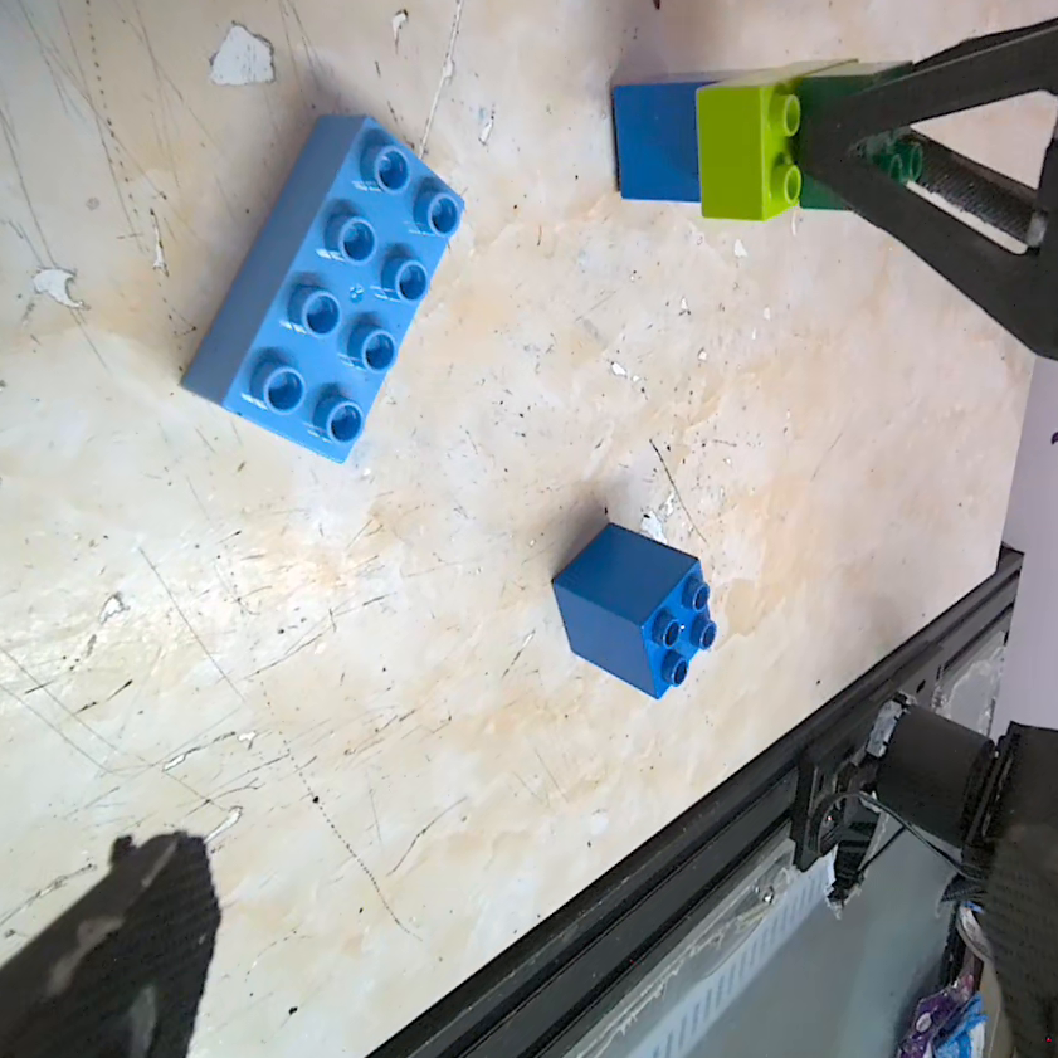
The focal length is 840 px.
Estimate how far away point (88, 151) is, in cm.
15.3
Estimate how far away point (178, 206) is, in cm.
16.7
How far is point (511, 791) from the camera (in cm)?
28.1
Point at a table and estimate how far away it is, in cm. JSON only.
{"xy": [3, 600], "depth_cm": 15.7}
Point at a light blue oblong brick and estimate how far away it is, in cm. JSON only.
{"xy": [323, 287], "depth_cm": 17.3}
